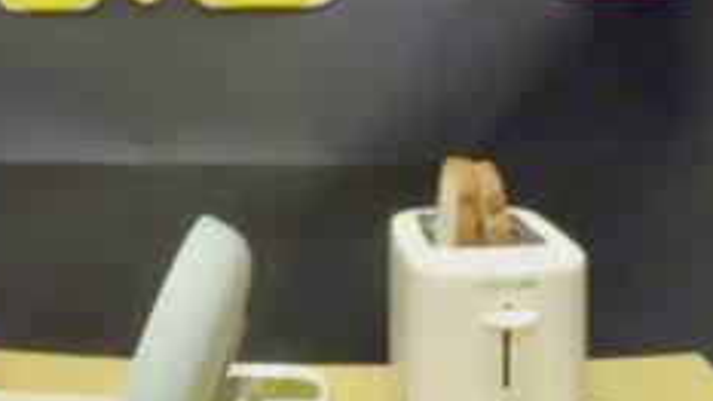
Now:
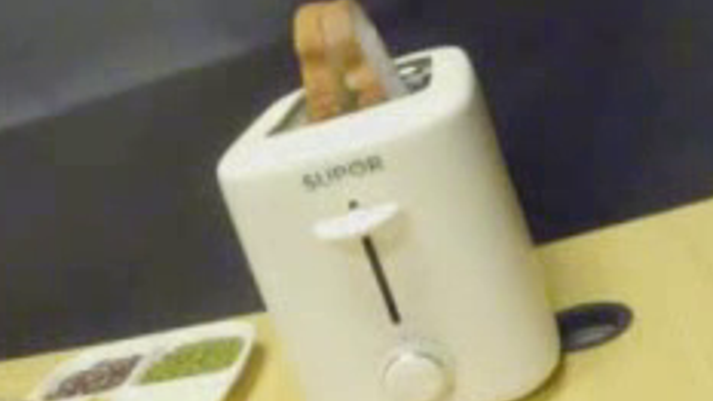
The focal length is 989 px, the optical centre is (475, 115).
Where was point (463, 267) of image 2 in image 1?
[557, 365]
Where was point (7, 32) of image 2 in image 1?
[120, 83]
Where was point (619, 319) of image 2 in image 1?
out of view
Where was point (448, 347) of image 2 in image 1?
out of view
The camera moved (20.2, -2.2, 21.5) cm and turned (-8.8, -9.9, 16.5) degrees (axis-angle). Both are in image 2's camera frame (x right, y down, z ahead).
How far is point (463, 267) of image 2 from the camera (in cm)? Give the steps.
Match in image 1: (557, 365)
Lens distortion: too large to triangulate
Depth ≈ 42.4 cm
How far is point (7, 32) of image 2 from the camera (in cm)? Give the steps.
Match in image 1: (120, 83)
Lens distortion: too large to triangulate
Depth ≈ 76.7 cm
